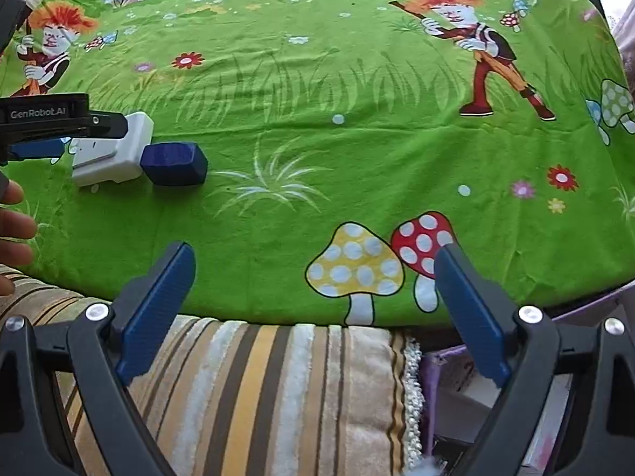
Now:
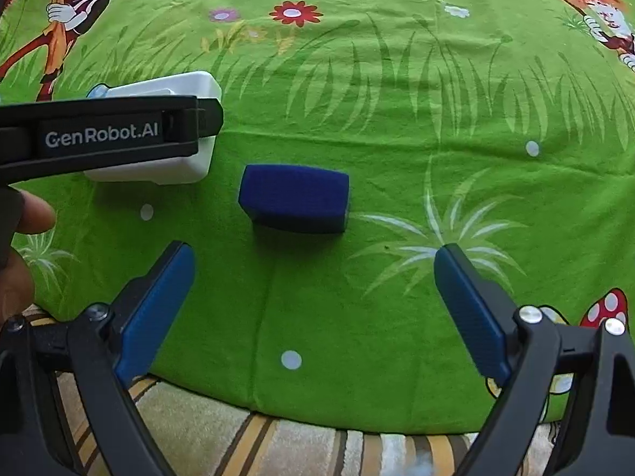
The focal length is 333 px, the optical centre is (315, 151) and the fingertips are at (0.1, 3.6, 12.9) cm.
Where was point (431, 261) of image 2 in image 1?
[256, 195]
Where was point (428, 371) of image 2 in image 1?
[257, 266]
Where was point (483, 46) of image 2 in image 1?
[311, 60]
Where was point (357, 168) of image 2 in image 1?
[213, 146]
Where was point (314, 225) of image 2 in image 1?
[181, 179]
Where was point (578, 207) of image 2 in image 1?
[382, 153]
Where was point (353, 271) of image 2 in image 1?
[207, 204]
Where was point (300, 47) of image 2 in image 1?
[187, 82]
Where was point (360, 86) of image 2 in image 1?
[220, 100]
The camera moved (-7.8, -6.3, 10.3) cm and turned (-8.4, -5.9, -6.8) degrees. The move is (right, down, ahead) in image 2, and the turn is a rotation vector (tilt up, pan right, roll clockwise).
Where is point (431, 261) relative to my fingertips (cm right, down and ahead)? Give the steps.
Same point in image 1: (256, 195)
Lens distortion: too large to triangulate
Estimated depth ≈ 15.2 cm
Right of the camera ≈ 5.8 cm
Down from the camera ≈ 5.5 cm
From the fingertips = (right, down, depth) - fingertips = (5.8, 5.5, 15.2) - (0.1, 3.6, 12.9) = (5.7, 1.9, 2.3) cm
Between the fingers? no
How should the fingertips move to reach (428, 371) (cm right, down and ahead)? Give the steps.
Same point in image 1: (257, 266)
Lens distortion: too large to triangulate
Estimated depth ≈ 12.7 cm
Right of the camera ≈ 5.4 cm
Down from the camera ≈ 10.5 cm
From the fingertips = (right, down, depth) - fingertips = (5.4, 10.5, 12.7) - (0.1, 3.6, 12.9) = (5.3, 6.9, -0.2) cm
Between the fingers? no
